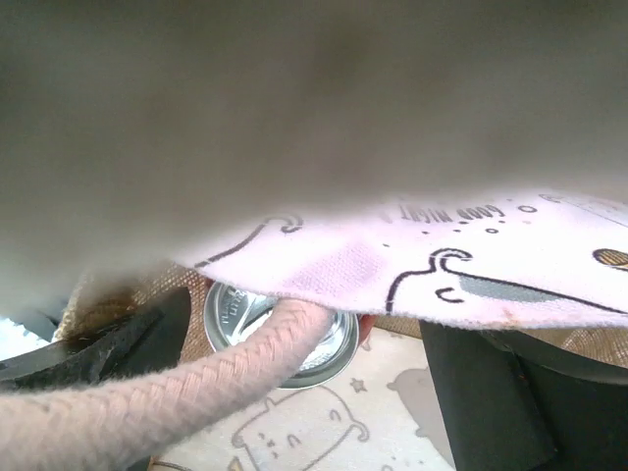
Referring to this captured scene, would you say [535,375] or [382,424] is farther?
[382,424]

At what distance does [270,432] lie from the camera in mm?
184

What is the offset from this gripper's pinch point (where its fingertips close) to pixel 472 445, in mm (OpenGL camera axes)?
(46, -35, 49)

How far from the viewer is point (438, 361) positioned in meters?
0.127

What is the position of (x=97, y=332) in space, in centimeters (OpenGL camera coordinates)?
(-5.4, -2.3, -9.5)

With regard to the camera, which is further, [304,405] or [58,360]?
[304,405]

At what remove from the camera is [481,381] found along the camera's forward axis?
9.5cm

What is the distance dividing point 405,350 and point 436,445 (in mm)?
62

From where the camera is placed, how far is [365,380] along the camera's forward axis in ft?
0.728

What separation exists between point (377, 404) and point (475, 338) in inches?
5.07

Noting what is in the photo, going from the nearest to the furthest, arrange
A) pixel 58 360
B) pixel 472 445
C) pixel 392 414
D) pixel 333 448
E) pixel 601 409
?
pixel 601 409 → pixel 58 360 → pixel 472 445 → pixel 333 448 → pixel 392 414

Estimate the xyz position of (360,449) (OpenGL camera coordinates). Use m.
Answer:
(0.023, -0.103, -0.186)

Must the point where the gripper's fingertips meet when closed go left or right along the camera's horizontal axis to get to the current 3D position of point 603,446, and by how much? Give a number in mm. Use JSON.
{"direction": "right", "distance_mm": 48}

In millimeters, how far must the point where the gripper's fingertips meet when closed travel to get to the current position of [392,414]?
104

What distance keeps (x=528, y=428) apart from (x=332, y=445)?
0.431ft

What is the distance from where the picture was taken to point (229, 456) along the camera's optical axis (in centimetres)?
17.0

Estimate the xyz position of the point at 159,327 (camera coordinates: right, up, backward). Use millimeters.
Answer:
(-49, -28, -121)

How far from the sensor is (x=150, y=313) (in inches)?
4.57

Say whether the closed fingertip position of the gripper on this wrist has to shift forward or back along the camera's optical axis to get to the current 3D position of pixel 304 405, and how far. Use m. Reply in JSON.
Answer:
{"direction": "forward", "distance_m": 0.051}

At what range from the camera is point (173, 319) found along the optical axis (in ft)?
0.435

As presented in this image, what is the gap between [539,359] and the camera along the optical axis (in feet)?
0.250

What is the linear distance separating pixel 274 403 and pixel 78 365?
0.440 feet

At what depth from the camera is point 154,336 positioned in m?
0.117

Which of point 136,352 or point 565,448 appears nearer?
point 565,448

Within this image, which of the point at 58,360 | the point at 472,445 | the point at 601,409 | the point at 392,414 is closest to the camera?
the point at 601,409

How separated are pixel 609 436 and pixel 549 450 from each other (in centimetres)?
1.5
